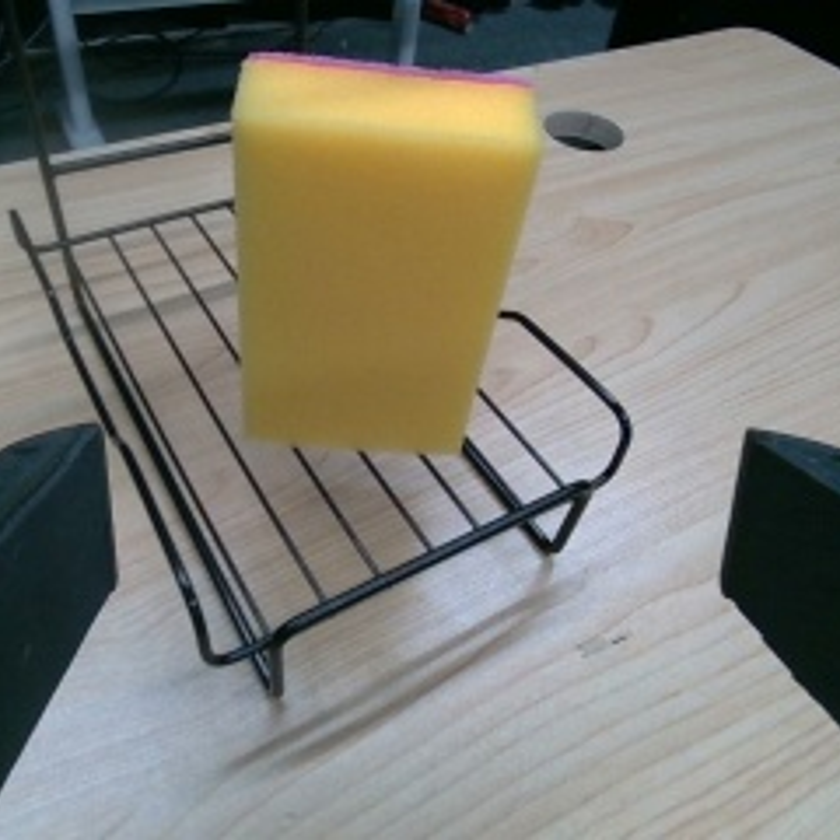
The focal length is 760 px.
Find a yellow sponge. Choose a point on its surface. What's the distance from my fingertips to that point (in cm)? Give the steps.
Where the fingertips would meet: at (408, 471), depth ~ 11.4 cm
Yellow sponge: at (386, 152), depth ~ 16.6 cm
Ahead = object depth - fingertip depth = 16.6 - 11.4 = 5.2 cm
Right of the fingertips ~ 0.0 cm
Down from the fingertips ~ -6.6 cm
Total distance = sqrt(ahead**2 + right**2 + down**2) = sqrt(5.2**2 + 0.0**2 + (-6.6)**2) = 8.4 cm
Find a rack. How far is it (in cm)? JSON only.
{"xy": [309, 526], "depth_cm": 26.5}
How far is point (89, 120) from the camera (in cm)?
156.8
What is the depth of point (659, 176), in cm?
43.5
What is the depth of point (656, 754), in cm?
22.2
